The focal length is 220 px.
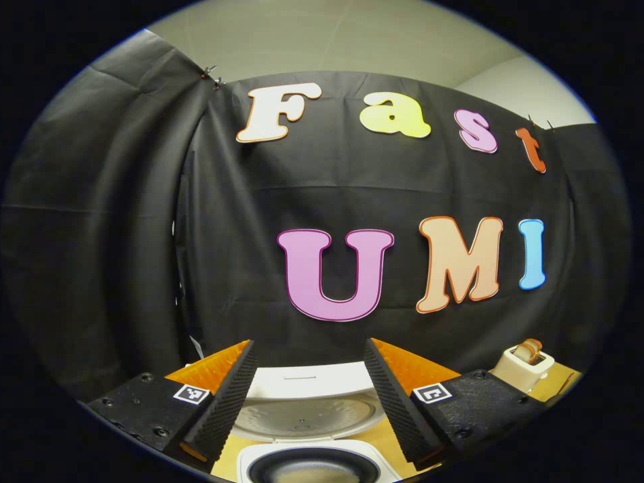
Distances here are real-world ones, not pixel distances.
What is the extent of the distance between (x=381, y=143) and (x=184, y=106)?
658 mm

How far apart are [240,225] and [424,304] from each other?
562 millimetres

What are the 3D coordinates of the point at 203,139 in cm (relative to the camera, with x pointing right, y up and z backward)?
(-37.9, 37.9, -54.6)

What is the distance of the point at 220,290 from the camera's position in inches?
20.71

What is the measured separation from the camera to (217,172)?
0.55 m

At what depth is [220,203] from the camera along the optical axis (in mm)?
548

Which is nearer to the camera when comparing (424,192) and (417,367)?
(417,367)

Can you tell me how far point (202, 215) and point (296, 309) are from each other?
0.39 metres

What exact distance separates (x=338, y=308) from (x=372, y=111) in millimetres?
683

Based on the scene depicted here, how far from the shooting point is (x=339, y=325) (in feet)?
1.75

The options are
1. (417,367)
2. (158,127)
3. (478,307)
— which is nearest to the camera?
(417,367)

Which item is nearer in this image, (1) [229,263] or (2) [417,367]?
(2) [417,367]

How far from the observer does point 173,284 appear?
0.46 m

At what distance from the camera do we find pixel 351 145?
0.56 meters

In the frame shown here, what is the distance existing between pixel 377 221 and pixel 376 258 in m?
0.11

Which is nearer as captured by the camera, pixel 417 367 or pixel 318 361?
pixel 417 367

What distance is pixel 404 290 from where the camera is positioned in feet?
1.74

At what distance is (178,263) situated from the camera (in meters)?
0.49

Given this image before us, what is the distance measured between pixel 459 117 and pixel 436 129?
155mm

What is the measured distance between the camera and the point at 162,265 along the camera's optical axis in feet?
1.40

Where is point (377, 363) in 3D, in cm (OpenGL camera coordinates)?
(3.5, -8.5, -10.9)

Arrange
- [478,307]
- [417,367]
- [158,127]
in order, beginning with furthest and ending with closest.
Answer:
[478,307] > [158,127] > [417,367]

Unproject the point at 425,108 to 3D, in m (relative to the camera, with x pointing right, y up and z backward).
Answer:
(0.364, 0.518, -0.537)
